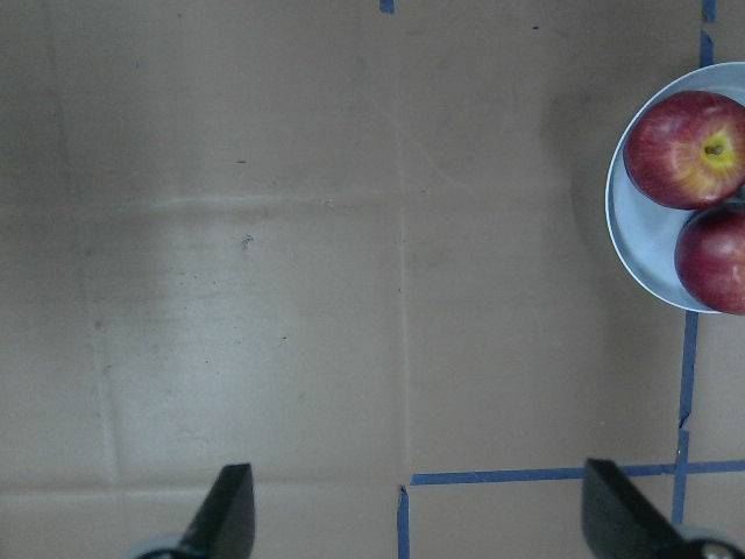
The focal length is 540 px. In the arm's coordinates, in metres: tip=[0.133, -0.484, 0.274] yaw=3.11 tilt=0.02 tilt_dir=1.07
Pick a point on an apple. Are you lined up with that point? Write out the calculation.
Apple: at (683, 150)
Spot straight below the gripper: (394, 314)
Error right in the image ≈ 0.184 m
Error up in the image ≈ 0.117 m
Image right, in the arm's axes = (cos(yaw), sin(yaw)) = (cos(3.11), sin(3.11)) = (-1.000, 0.032)
Image up, in the arm's axes = (-sin(yaw), cos(yaw)) = (-0.032, -1.000)
Move = error right * image right + error up * image up = 0.184 * (-1.000, 0.032) + 0.117 * (-0.032, -1.000) = (-0.188, -0.111) m
New position = tip + move = (0.133, -0.484) + (-0.188, -0.111) = (-0.055, -0.595) m
Length of the move = sqrt((-0.188)^2 + (-0.111)^2) = 0.218 m
Lined up (within 0.02 m)? 0.218 >= 0.02, so no
